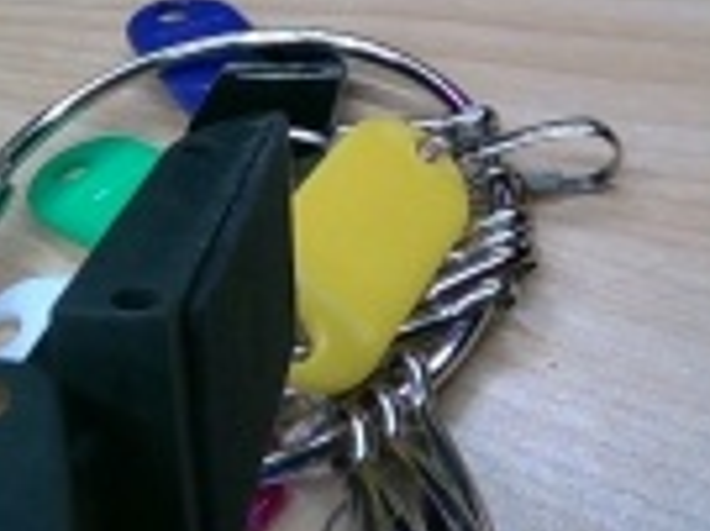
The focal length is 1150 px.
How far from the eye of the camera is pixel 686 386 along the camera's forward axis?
5.88 inches

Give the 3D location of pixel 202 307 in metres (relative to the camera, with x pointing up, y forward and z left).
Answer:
(-0.003, 0.077, 0.010)

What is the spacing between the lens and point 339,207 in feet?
0.49

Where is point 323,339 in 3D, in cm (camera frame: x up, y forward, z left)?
(-0.9, 14.2, 0.3)

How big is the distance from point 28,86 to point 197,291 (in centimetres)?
15.4

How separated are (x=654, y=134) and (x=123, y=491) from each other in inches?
4.90

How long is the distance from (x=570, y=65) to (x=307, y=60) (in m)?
0.04

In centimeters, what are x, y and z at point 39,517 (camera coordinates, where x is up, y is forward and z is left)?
(-1.3, 6.3, 1.6)

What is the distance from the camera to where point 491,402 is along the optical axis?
0.15 meters

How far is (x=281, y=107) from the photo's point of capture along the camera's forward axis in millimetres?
178

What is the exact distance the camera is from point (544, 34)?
19.9 cm

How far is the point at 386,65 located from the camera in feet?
0.63

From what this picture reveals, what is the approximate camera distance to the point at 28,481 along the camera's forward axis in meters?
0.07

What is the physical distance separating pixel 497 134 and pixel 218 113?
4.3 centimetres

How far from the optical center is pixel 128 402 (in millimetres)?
76

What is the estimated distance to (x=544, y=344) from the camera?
6.23 inches

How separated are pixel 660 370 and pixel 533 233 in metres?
0.03
